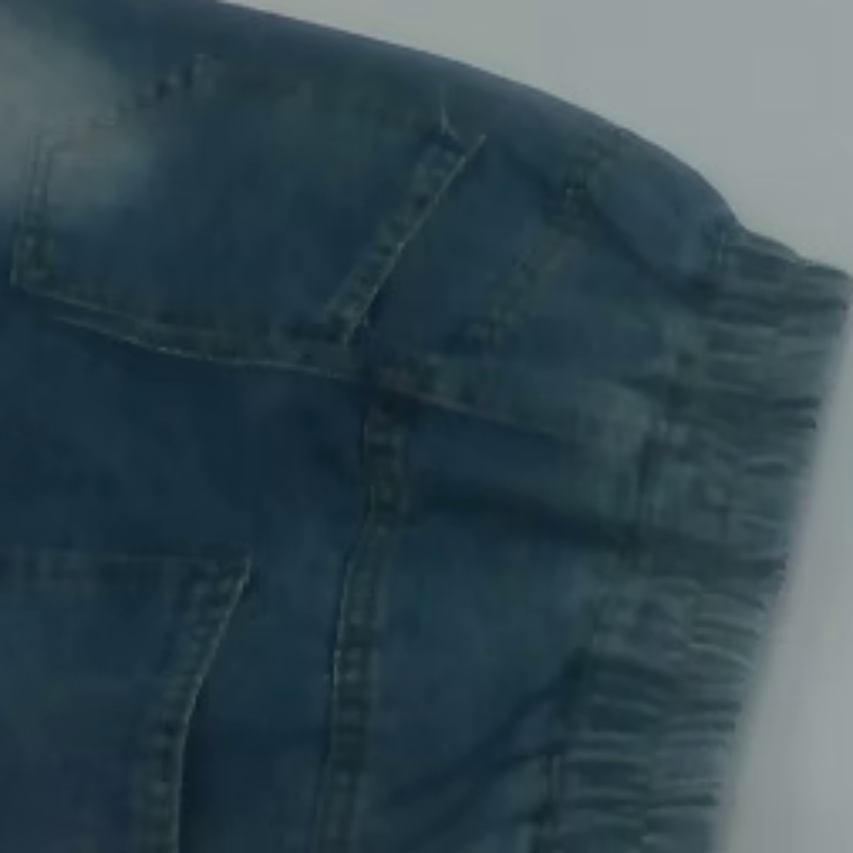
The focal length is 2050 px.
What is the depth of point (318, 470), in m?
0.547
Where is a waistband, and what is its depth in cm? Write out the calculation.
Location: (706, 591)
Opposite edges: (624, 562), (775, 599)
Size in pixels = √((775 - 624)² + (599 - 562)²) = 155 px
Real size ≈ 4.1 cm
Distance from the camera = focal length · real size / size in pixels = 2050 · 4.1 / 155 = 54.2 cm
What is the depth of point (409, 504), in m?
0.538
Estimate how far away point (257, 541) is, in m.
0.530
